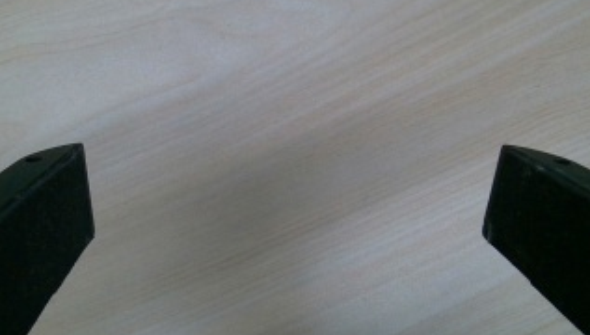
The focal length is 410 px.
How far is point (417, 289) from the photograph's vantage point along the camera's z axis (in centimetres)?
16.8

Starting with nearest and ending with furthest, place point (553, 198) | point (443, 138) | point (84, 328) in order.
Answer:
point (553, 198)
point (84, 328)
point (443, 138)

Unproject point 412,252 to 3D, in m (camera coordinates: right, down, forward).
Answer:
(0.047, 0.034, 0.170)

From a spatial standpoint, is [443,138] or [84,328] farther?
[443,138]

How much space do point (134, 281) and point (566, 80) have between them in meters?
0.202

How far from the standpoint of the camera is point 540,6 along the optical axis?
0.617 feet

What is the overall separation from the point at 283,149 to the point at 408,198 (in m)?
0.055

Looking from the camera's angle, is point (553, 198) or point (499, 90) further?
point (499, 90)

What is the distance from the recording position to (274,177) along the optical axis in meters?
0.165

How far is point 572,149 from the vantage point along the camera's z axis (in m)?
0.183

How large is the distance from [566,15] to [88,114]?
0.698 feet

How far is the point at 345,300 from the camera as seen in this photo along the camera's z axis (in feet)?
0.538

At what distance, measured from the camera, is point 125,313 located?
0.498 ft

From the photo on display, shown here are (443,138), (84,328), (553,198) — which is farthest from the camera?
(443,138)

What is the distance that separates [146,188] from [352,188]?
0.274 feet

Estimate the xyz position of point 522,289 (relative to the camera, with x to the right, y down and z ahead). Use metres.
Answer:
(0.093, 0.050, 0.174)

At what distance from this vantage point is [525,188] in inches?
3.46

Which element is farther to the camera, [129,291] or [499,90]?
[499,90]

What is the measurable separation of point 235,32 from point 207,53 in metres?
0.015

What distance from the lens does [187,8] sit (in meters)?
0.166

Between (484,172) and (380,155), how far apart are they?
0.045 m

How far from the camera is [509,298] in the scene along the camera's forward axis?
17.3 cm

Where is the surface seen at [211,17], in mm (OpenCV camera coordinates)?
(-36, -64, 167)
